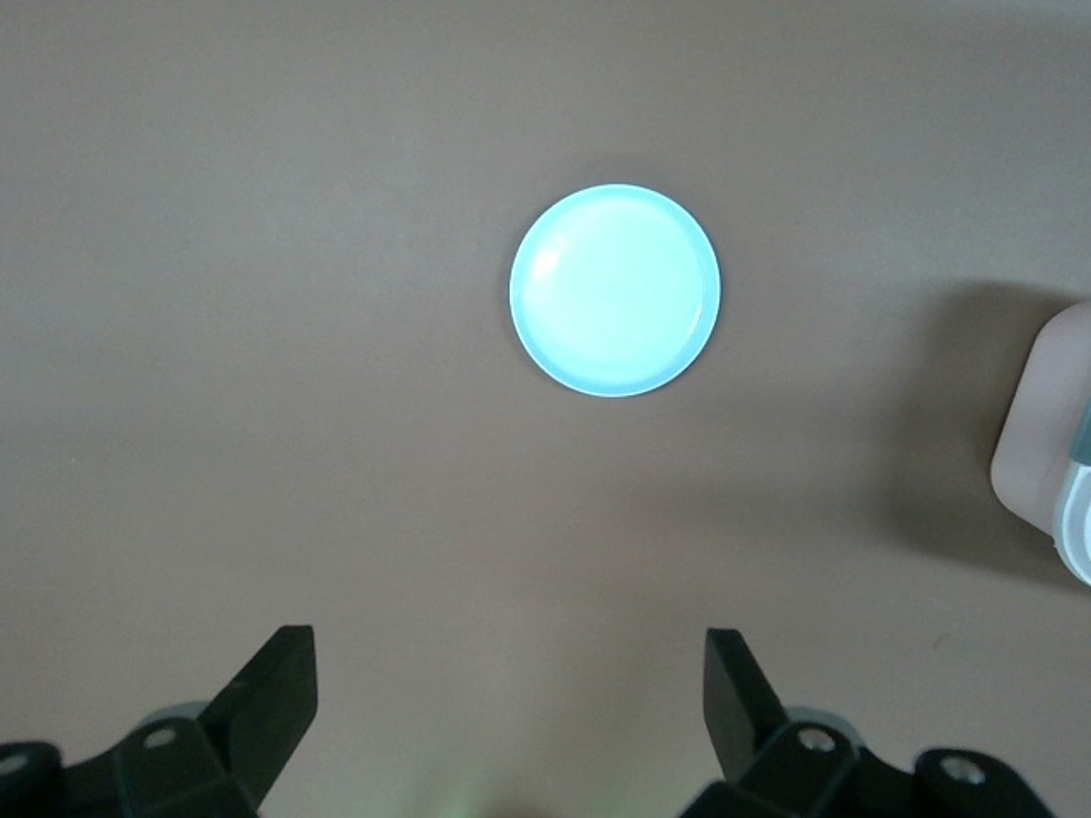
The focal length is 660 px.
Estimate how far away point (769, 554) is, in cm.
63.1
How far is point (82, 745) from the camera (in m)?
0.72
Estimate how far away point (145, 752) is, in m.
0.10
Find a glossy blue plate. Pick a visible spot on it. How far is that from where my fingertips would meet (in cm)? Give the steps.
Where the fingertips would meet: at (509, 666), depth ≈ 16.4 cm
Glossy blue plate: at (616, 273), depth ≈ 59.2 cm
Ahead = object depth − fingertip depth = 59.2 − 16.4 = 42.8 cm
Right of the fingertips ≈ 6.9 cm
Down from the fingertips ≈ -19.0 cm
Distance = √(ahead² + right² + down²) = √(42.8² + 6.9² + (-19.0)²) = 47.3 cm
